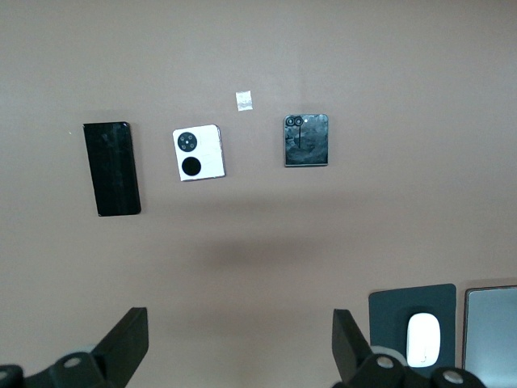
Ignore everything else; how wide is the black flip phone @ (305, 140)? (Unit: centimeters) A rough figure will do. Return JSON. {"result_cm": 7}
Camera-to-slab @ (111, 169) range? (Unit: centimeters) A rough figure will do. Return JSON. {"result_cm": 52}
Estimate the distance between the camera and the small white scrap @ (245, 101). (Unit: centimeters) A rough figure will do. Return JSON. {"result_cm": 51}
